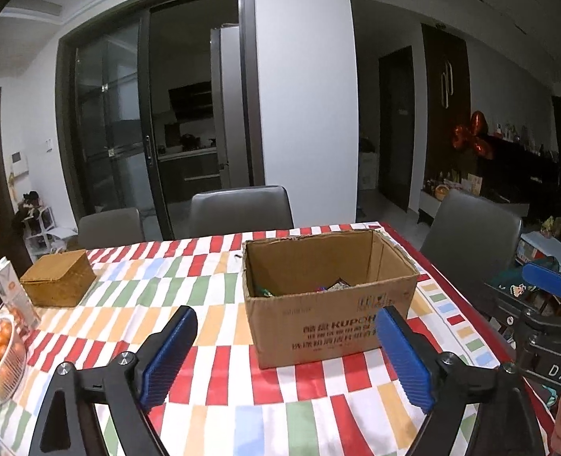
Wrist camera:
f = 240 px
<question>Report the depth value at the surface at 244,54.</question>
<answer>around 116.7 centimetres</answer>
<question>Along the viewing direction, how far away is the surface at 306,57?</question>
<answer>around 118.2 centimetres</answer>
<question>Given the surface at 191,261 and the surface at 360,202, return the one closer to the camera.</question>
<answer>the surface at 191,261</answer>
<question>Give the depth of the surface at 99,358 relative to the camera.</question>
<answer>around 32.3 centimetres</answer>
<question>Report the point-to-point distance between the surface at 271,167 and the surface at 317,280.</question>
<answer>around 112.2 centimetres</answer>
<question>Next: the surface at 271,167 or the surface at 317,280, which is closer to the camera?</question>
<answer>the surface at 317,280</answer>
